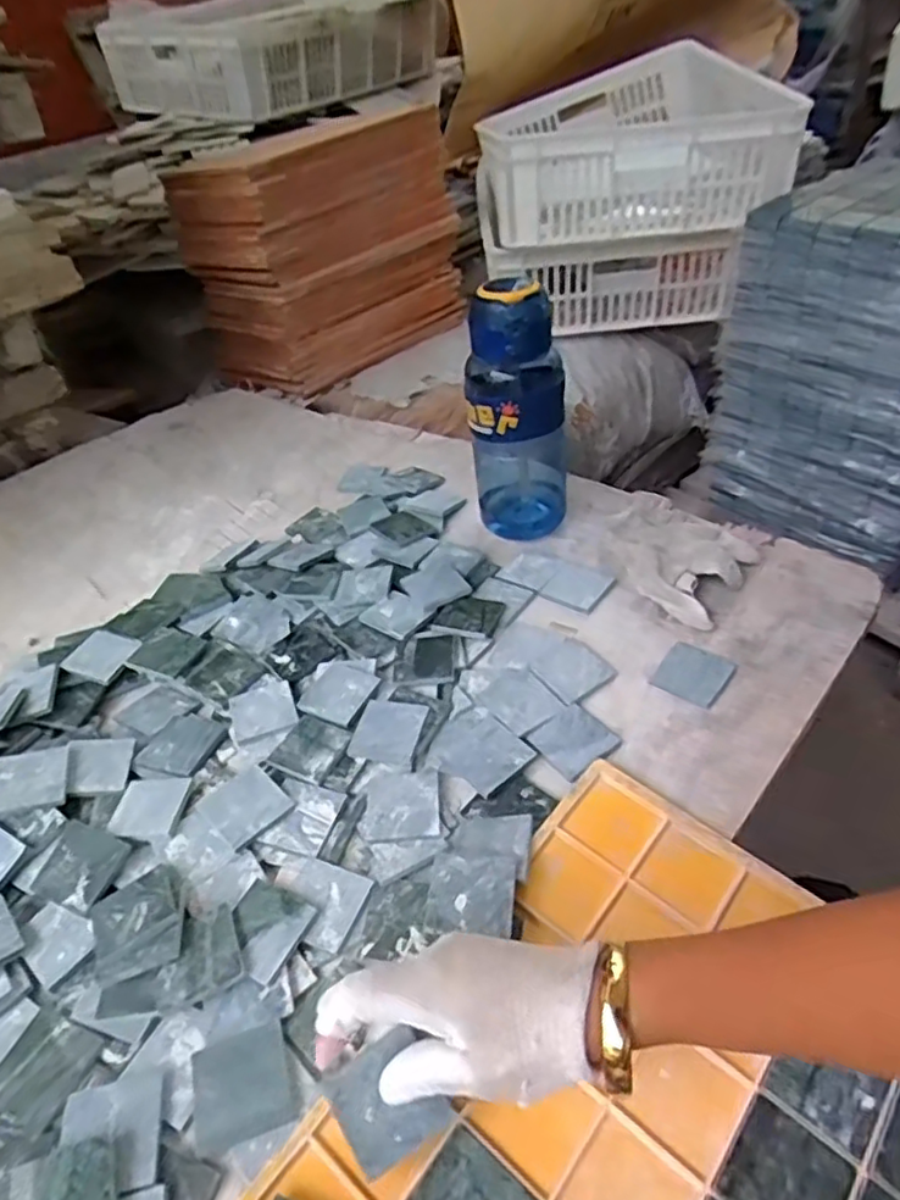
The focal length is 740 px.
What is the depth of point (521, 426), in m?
0.62
